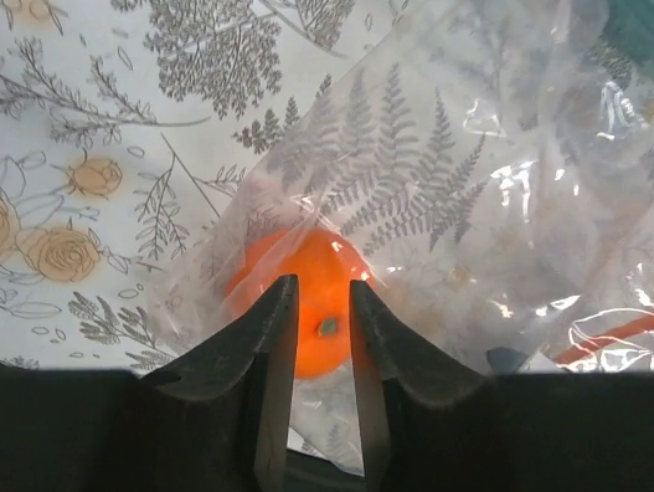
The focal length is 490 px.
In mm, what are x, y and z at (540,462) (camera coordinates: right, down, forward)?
(13, 13, 30)

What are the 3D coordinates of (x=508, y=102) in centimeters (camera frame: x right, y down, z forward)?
(10.5, -8.3, 27.8)

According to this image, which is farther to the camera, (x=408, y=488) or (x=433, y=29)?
(x=433, y=29)

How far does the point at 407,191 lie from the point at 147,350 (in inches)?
6.49

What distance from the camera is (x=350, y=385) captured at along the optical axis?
321 mm

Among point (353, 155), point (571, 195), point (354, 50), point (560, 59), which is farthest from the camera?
point (571, 195)

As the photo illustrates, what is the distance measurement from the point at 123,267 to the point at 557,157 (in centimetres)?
26.6

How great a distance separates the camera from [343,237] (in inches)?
10.69

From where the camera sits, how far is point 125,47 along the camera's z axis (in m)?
0.195

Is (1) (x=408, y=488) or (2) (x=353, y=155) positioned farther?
(2) (x=353, y=155)

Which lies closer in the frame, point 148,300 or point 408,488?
point 408,488

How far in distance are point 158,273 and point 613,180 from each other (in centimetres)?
30.7

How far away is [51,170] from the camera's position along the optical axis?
203 millimetres

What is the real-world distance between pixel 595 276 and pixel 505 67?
0.635 ft

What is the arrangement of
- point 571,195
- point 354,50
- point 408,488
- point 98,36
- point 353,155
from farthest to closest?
point 571,195
point 353,155
point 354,50
point 98,36
point 408,488

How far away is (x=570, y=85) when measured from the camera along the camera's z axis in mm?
290

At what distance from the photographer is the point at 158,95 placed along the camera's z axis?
20.7cm

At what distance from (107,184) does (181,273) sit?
0.186 ft

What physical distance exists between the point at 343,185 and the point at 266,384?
0.632ft

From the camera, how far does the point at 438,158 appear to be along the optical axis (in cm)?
27.5

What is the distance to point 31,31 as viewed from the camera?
181 mm

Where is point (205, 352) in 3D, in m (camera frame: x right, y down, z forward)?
(-0.022, 0.019, 0.089)

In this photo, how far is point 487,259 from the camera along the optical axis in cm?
32.2
